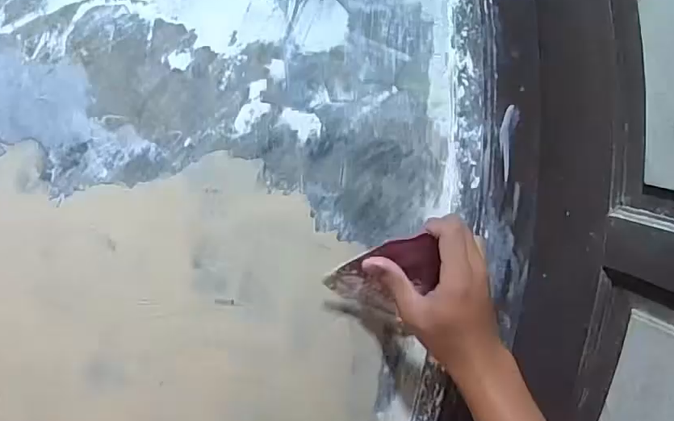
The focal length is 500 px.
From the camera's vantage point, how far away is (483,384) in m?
0.386

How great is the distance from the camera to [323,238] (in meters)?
0.452

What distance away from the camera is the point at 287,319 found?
449 millimetres

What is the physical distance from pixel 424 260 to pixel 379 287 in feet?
0.176

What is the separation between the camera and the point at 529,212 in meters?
0.503

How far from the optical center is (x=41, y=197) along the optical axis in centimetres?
34.0

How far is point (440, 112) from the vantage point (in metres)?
0.500

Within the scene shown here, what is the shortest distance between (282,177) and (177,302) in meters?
0.141

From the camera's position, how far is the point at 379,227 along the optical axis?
0.479 m

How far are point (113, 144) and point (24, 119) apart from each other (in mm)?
75

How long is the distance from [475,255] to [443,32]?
0.236 m

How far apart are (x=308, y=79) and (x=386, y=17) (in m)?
0.113

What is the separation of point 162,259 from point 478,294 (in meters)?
0.266

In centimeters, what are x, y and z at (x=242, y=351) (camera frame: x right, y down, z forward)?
(-8.4, 12.8, 43.2)

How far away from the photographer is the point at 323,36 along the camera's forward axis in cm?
43.7

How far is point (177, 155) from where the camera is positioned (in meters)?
0.385

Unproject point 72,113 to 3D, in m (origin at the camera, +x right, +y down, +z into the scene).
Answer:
(-0.199, -0.083, 0.345)

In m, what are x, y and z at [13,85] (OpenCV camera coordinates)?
(-0.239, -0.109, 0.319)
